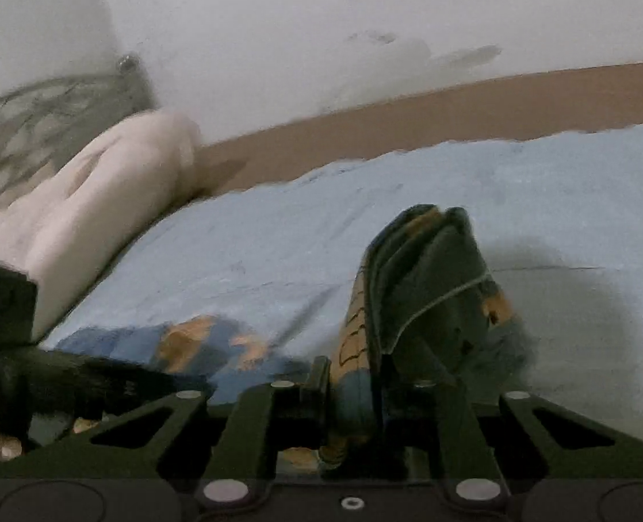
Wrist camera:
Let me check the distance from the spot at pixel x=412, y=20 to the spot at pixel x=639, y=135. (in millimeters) approx. 986 millimetres
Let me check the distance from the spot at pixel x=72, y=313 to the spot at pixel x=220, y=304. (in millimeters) approx. 366 millimetres
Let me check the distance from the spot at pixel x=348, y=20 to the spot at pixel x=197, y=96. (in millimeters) approx. 809 millimetres
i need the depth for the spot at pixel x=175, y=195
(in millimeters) approx. 1048 millimetres
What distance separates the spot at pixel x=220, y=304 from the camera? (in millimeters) approx. 452 millimetres
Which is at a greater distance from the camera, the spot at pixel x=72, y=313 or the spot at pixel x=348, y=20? the spot at pixel x=348, y=20
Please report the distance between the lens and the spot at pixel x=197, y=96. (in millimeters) approx. 1766 millimetres
